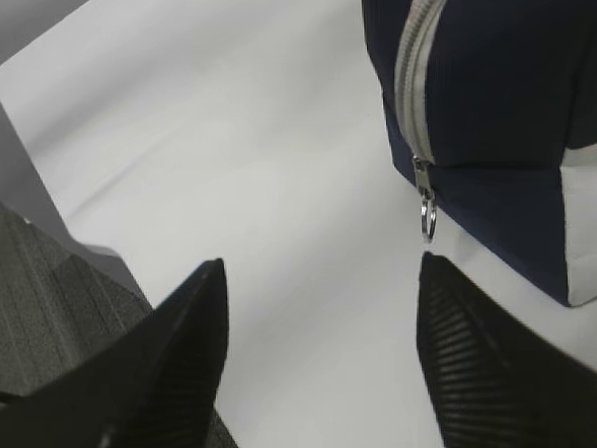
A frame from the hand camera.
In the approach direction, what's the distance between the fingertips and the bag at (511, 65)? approximately 2.3 in
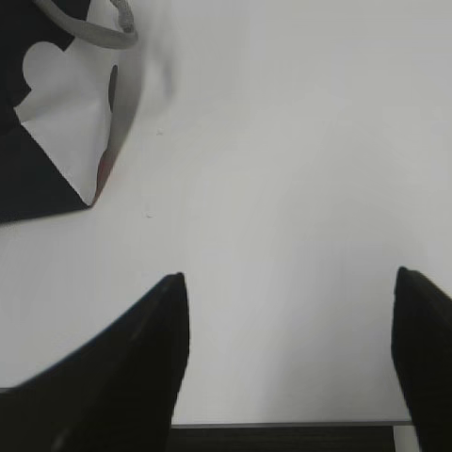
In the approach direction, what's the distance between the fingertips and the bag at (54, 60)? approximately 10.8 in
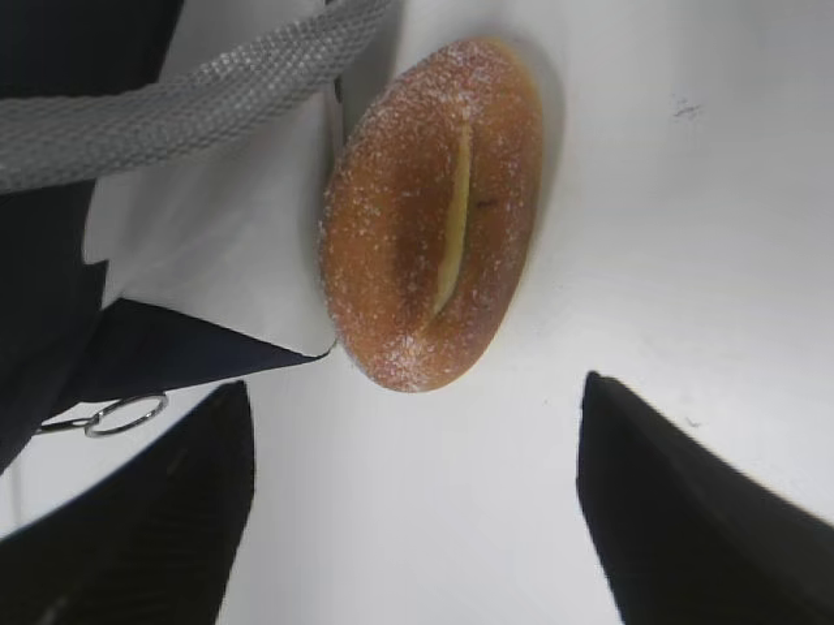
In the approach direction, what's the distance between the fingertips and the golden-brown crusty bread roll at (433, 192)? approximately 3.0 in
